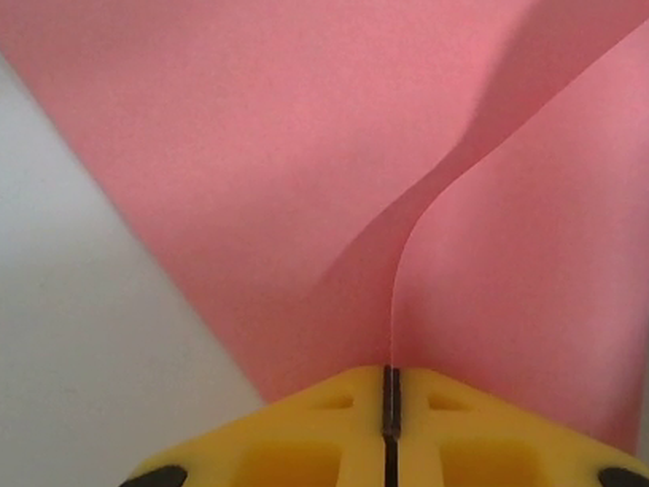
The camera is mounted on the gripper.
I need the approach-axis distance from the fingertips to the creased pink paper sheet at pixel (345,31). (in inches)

~1.1 in

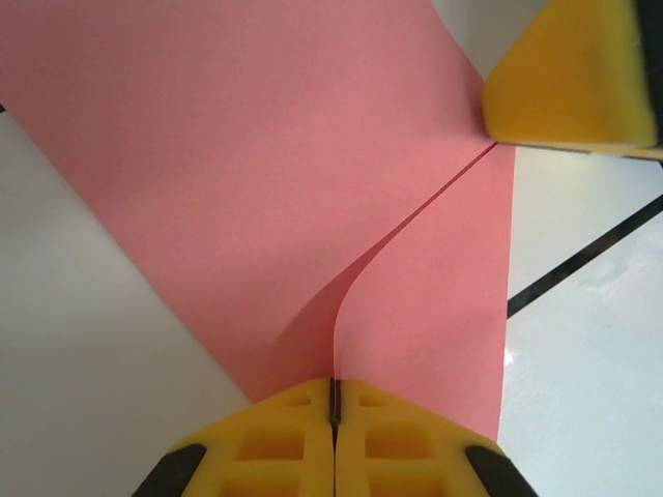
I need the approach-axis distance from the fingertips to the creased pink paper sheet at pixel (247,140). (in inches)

~1.2 in

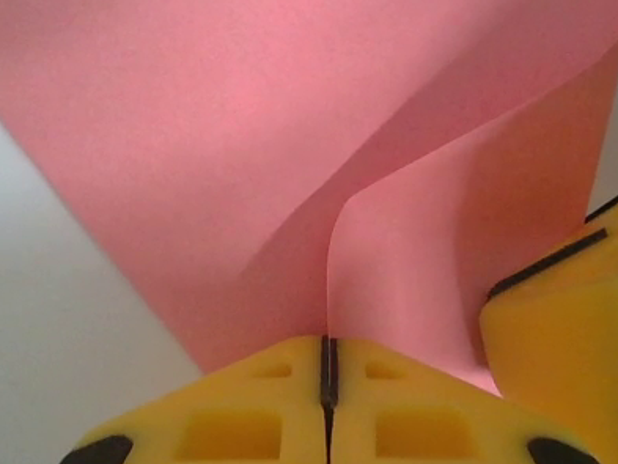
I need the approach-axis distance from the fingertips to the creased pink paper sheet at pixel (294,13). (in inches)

~1.1 in

